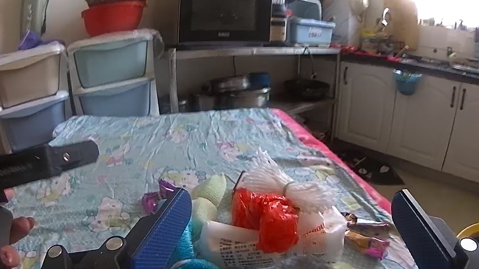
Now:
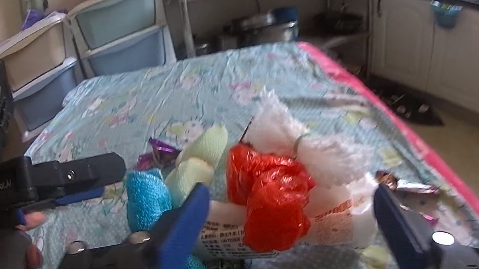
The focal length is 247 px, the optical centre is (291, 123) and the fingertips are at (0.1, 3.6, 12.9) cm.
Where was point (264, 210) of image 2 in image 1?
[273, 222]
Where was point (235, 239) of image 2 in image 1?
[246, 250]
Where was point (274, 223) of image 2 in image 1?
[279, 231]
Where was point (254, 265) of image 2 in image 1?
out of view
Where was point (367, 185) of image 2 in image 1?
[335, 215]
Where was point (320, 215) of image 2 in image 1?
[304, 233]
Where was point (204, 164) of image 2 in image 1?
[210, 203]
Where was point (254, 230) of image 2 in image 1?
[266, 236]
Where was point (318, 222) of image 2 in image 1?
[303, 238]
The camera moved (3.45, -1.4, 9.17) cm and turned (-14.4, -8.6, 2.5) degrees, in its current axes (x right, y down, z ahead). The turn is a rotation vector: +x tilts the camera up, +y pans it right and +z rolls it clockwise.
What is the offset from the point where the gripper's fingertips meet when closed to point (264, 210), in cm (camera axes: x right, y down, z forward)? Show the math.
Match in image 1: (273, 222)
Lens distortion: too large to triangulate
Estimated depth ≈ 13.2 cm
Right of the camera ≈ -1.5 cm
Down from the camera ≈ 4.9 cm
From the fingertips = (right, down, depth) - fingertips = (-1.5, 4.9, 13.2) - (0.1, 3.6, 12.9) = (-1.6, 1.3, 0.3) cm
Between the fingers? maybe
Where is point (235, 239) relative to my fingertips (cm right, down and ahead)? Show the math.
Match in image 1: (246, 250)
Lens distortion: too large to triangulate
Estimated depth ≈ 16.0 cm
Right of the camera ≈ -4.0 cm
Down from the camera ≈ 8.3 cm
From the fingertips = (right, down, depth) - fingertips = (-4.0, 8.3, 16.0) - (0.1, 3.6, 12.9) = (-4.1, 4.7, 3.1) cm
Between the fingers? no
